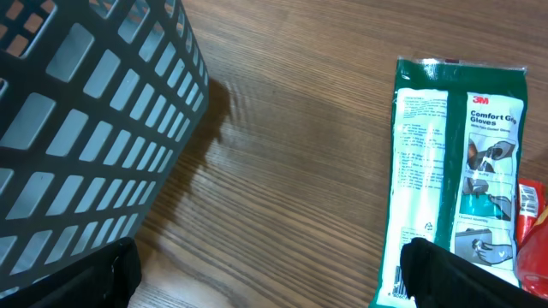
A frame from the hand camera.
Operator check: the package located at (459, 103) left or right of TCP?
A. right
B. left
A
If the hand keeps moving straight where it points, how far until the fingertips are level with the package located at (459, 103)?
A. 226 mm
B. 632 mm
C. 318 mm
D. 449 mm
A
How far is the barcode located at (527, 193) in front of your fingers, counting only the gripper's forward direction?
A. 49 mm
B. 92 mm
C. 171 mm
C
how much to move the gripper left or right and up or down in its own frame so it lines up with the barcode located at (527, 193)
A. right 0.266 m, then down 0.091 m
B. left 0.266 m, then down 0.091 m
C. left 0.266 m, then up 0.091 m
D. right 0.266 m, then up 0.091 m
A
